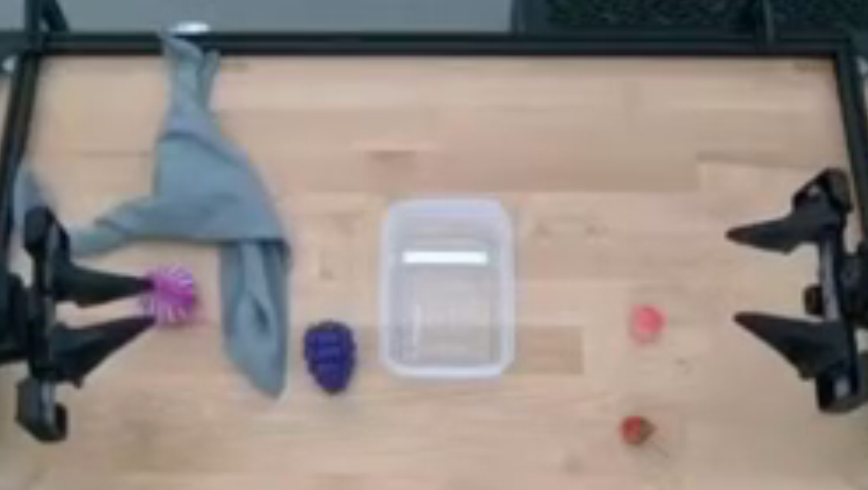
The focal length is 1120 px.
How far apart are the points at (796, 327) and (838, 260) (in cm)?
7.1
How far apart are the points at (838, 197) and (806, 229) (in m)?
0.036
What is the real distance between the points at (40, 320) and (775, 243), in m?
0.567
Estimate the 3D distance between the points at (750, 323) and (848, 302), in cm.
7.9
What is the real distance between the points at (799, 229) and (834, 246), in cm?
3.2
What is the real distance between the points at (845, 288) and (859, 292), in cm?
1.0
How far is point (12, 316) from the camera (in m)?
0.830
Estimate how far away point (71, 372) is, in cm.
83.7
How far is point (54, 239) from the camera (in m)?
0.887
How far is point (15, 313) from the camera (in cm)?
83.1
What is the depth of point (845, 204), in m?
0.851
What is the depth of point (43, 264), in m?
0.876
